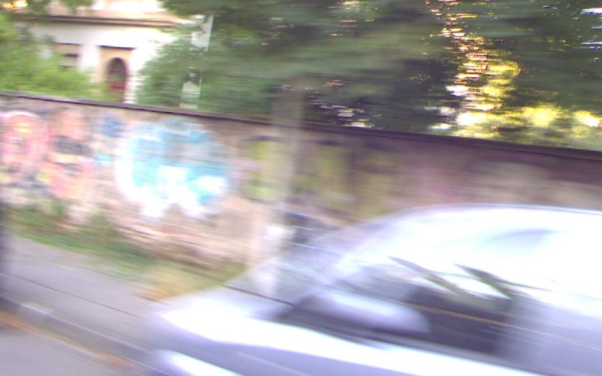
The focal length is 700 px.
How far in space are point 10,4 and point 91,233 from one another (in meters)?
12.7

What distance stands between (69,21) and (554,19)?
62.1 ft

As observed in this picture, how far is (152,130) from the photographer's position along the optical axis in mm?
10592

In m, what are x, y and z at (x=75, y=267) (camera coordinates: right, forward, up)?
(-2.78, 9.25, -0.96)

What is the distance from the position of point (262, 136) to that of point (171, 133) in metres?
1.75

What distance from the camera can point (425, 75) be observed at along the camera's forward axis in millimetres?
10862

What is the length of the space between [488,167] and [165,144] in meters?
5.01

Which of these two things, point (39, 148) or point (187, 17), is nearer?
point (187, 17)

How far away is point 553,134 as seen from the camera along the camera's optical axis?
1692 centimetres

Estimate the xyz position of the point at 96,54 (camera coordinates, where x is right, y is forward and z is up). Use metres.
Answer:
(-5.94, 21.66, 3.83)

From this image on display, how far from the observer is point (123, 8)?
21151mm

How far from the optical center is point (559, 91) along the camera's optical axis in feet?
18.7

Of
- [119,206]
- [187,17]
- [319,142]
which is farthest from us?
[119,206]

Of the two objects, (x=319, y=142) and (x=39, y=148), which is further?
(x=39, y=148)

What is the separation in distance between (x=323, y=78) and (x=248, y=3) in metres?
1.16

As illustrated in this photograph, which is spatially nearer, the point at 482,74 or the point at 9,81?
the point at 482,74

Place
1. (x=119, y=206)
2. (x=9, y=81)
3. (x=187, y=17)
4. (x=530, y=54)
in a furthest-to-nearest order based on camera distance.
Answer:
(x=9, y=81)
(x=119, y=206)
(x=187, y=17)
(x=530, y=54)

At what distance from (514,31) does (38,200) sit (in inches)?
350

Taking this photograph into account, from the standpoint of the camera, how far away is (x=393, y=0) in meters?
5.93

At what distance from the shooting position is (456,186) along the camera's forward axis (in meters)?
7.50

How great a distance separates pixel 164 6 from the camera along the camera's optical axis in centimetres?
799

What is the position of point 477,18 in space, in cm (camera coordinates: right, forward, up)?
(148, 567, 136)

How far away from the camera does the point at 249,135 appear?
945 cm
